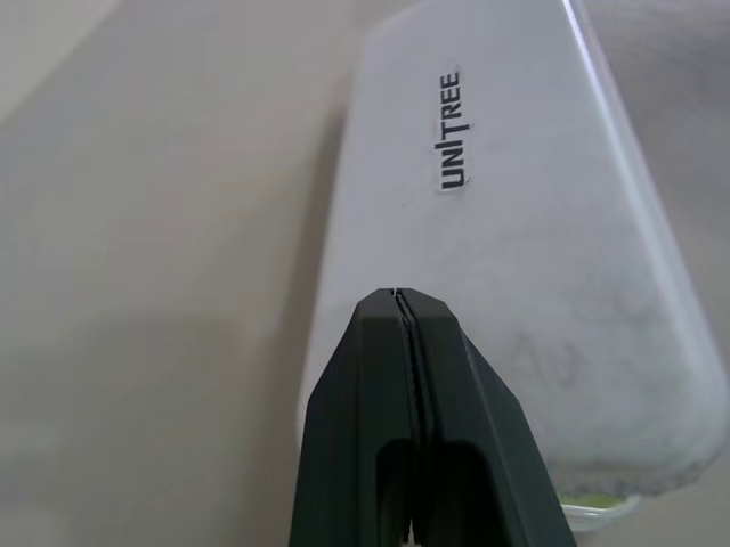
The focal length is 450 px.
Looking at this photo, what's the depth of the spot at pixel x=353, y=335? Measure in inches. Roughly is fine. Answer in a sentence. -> The depth is 3 inches.
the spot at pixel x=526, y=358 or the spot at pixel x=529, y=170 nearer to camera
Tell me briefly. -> Closer: the spot at pixel x=526, y=358
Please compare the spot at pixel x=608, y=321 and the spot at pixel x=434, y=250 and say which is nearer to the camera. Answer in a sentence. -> The spot at pixel x=608, y=321 is closer to the camera.
